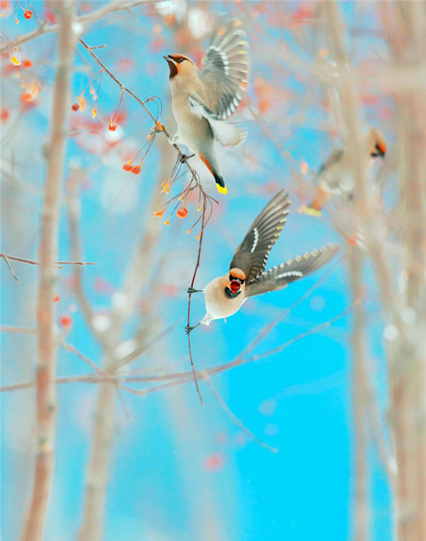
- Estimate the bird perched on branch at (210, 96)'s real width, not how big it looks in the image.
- 8 centimeters
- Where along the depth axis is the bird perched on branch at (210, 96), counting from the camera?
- 95 centimeters
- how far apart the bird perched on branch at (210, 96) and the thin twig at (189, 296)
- 24 centimeters
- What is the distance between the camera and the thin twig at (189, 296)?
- 89 centimeters
